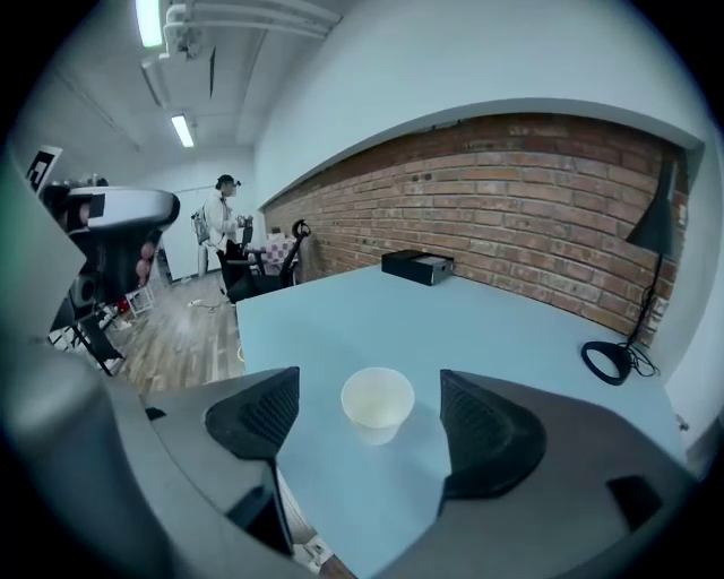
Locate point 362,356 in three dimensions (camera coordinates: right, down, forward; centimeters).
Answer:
(-0.4, 13.1, 31.0)

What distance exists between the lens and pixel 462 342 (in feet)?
1.092

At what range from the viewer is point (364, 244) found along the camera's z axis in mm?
1139

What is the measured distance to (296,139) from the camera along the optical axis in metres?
1.267

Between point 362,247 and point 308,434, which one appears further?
point 362,247

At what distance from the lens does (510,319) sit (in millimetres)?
392

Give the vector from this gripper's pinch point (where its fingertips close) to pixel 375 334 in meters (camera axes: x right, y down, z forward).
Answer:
(0.030, 0.050, 0.265)

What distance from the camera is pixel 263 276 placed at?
1.709 meters

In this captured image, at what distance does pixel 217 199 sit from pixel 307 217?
1098 mm

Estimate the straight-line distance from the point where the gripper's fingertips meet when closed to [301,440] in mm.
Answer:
170

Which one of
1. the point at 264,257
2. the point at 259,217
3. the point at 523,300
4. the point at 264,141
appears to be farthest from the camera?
the point at 259,217

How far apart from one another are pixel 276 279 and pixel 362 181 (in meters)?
1.303

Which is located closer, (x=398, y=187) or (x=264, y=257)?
(x=398, y=187)

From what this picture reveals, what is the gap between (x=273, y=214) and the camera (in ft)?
9.780

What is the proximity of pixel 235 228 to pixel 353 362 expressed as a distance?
2271mm

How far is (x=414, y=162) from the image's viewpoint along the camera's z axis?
2.285 feet

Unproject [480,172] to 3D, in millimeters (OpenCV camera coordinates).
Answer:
(443, -445, 506)

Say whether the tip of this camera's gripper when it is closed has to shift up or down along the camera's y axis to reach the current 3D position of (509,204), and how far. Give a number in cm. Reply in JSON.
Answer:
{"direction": "up", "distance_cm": 35.5}

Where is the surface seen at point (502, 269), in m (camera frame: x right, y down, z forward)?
(0.530, -0.071, 0.549)

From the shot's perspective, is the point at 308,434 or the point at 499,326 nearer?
the point at 308,434

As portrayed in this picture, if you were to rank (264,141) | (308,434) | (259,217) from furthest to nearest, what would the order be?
(259,217), (264,141), (308,434)

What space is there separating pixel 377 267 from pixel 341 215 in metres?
0.683

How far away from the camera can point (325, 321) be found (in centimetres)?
41.7

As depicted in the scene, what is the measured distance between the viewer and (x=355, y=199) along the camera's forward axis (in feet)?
3.583

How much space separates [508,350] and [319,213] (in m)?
1.667

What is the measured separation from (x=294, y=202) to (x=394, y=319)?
217.1 centimetres

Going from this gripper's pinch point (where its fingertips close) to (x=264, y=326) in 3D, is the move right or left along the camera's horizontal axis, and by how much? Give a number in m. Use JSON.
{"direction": "left", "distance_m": 0.248}
